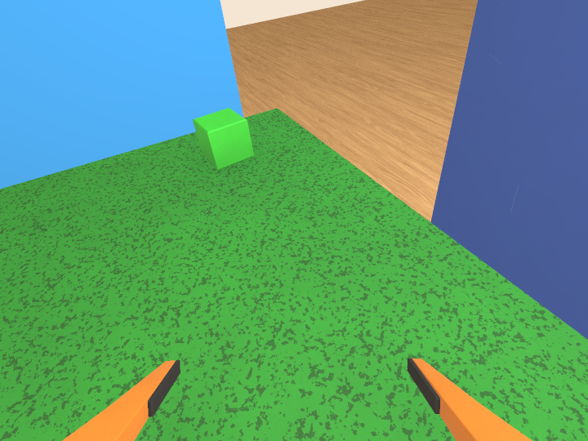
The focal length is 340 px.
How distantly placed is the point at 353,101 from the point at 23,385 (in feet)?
6.864

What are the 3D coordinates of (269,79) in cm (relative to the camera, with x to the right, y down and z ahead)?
(-17.8, -104.0, 250.5)

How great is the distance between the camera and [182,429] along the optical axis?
145mm

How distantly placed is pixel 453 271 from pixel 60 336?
0.223 metres

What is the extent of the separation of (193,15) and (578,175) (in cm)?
55.7

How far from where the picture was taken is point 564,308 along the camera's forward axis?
1.687ft

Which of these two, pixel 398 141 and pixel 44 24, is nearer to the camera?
pixel 44 24

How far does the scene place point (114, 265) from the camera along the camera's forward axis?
22.6 cm

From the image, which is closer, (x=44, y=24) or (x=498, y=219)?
(x=44, y=24)

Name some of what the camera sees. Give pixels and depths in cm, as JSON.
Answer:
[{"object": "block", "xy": [224, 137], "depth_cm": 29.3}]

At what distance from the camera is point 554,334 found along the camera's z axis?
0.527 feet

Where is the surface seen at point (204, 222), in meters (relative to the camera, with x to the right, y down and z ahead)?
(-0.066, 0.002, 0.251)

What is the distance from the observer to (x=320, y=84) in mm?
2320

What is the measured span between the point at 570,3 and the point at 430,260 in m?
0.385

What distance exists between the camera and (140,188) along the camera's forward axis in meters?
0.297

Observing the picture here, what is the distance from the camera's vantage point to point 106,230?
0.255 m

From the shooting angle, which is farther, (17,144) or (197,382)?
(17,144)

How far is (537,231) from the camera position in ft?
1.668
